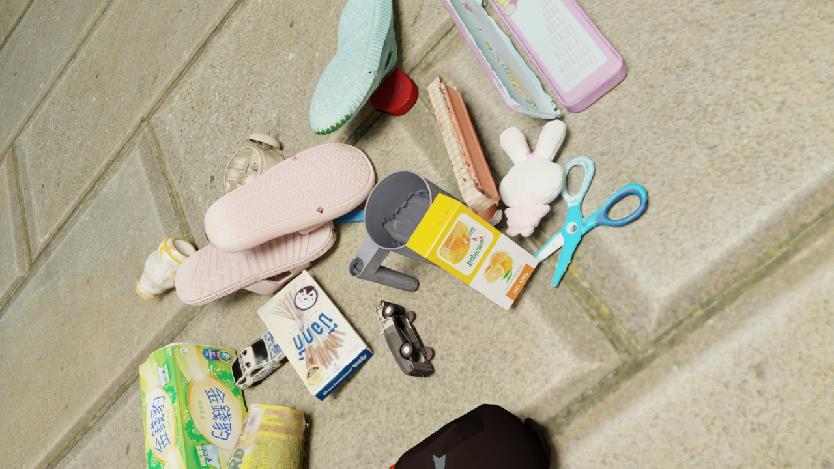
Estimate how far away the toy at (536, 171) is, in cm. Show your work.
Edge pixels: (515, 127), (513, 236)
Actual size: about 11.2 cm
Apparent size = sqrt((515 - 513)^2 + (236 - 127)^2) = 109 px
Focal length: about 600 px
Distance = focal length * actual size / apparent size = 600 * 11.2 / 109 = 61.7 cm
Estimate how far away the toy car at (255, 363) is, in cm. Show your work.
Edge pixels: (234, 379), (280, 346)
Actual size: about 7.3 cm
Apparent size = sqrt((280 - 234)^2 + (379 - 346)^2) = 57 px
Distance = focal length * actual size / apparent size = 600 * 7.3 / 57 = 76.8 cm
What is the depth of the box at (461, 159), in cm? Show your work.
Edge pixels: (437, 76), (491, 223)
Actual size: about 16.9 cm
Apparent size = sqrt((491 - 437)^2 + (223 - 76)^2) = 157 px
Distance = focal length * actual size / apparent size = 600 * 16.9 / 157 = 64.6 cm
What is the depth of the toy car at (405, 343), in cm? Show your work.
Edge pixels: (385, 301), (424, 377)
Actual size: about 9.2 cm
Apparent size = sqrt((424 - 385)^2 + (377 - 301)^2) = 85 px
Distance = focal length * actual size / apparent size = 600 * 9.2 / 85 = 64.9 cm
